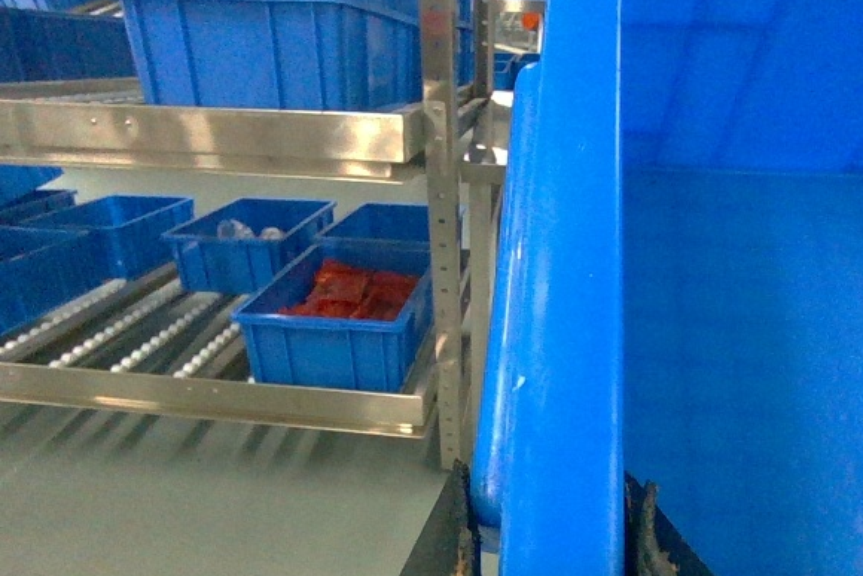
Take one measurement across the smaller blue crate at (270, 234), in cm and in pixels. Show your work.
Actual size ≈ 52.6 cm
Endpoints: (180, 274), (334, 207)
Size in pixels = √((334 - 180)² + (274 - 207)²) = 168 px
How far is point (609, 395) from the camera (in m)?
0.084
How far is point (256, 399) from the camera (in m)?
1.229
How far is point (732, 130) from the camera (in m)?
0.267
